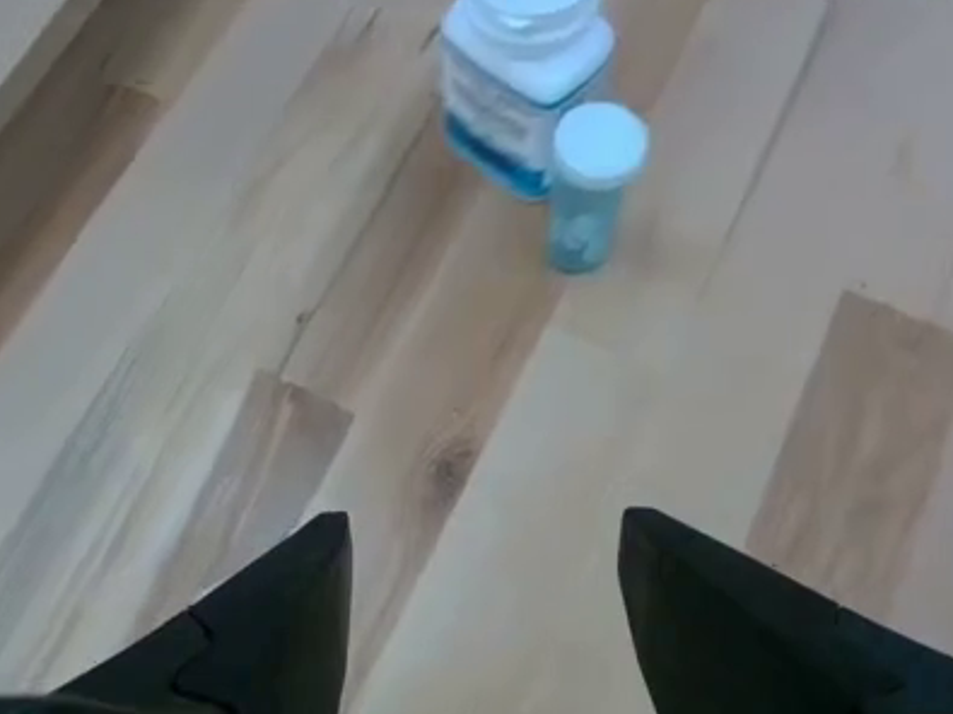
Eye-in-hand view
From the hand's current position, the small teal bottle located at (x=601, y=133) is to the right.
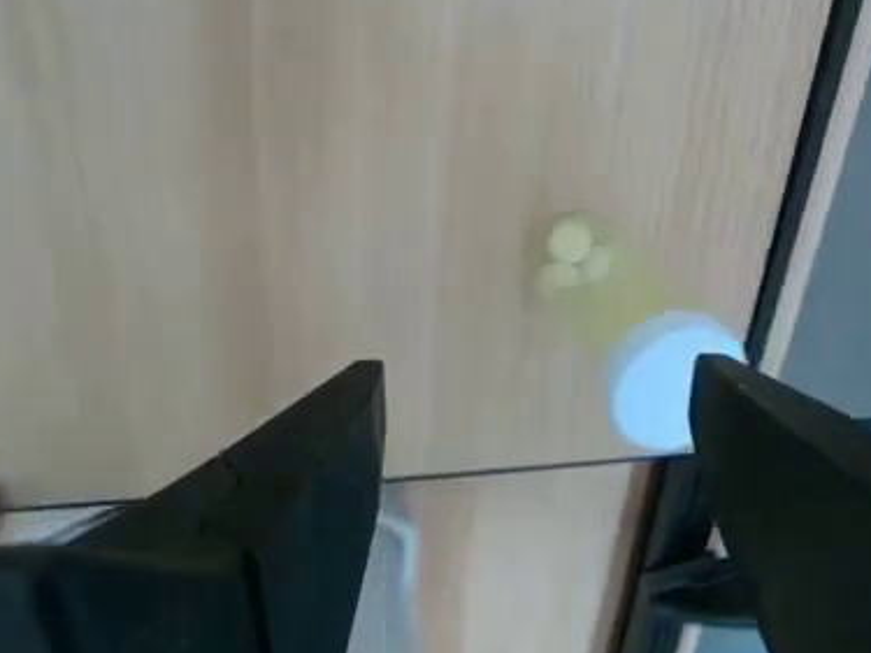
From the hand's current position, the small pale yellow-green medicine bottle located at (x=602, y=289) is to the right.
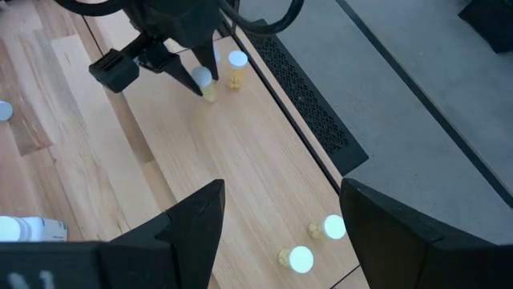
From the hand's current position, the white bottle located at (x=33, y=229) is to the left.
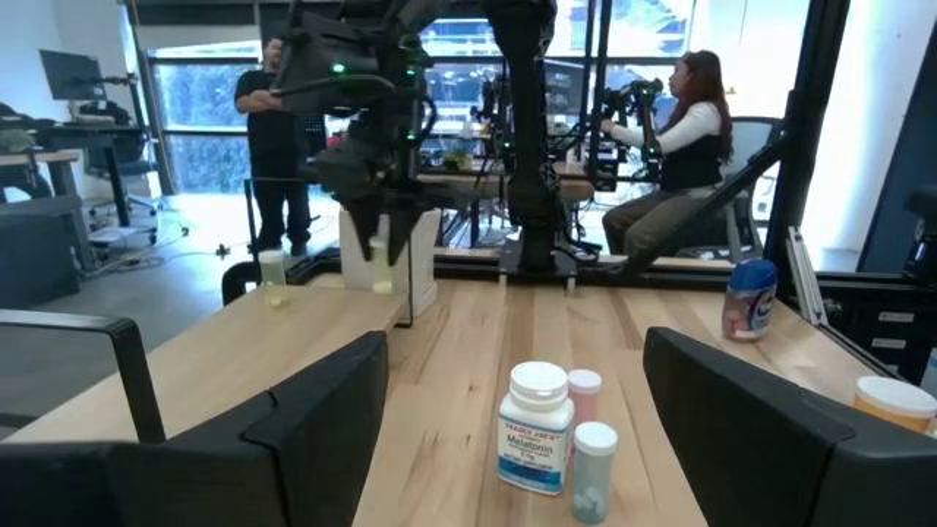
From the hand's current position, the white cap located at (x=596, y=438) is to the right.
